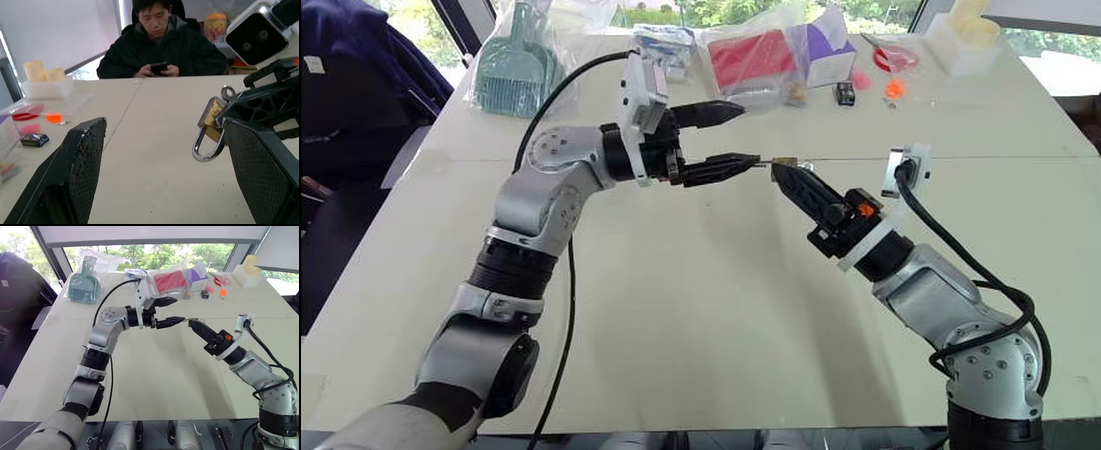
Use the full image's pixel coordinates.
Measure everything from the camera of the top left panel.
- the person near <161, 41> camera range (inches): 39.3
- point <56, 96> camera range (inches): 23.2
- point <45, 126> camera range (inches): 18.1
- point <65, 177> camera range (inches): 2.3
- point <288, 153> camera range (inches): 2.6
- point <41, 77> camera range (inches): 22.9
